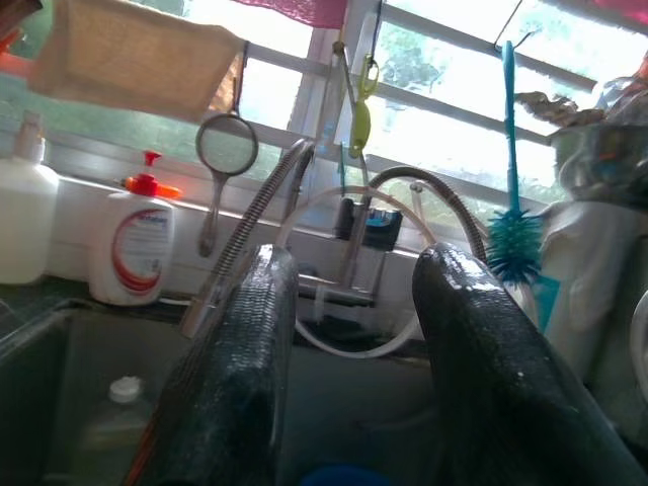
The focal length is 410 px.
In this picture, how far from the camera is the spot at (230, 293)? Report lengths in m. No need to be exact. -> 0.08m
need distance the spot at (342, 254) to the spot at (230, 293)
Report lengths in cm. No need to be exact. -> 49cm
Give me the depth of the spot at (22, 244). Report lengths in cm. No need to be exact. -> 47cm
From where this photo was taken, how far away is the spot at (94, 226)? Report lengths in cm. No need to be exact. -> 47cm
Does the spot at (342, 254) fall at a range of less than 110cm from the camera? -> Yes
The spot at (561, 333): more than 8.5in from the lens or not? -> Yes
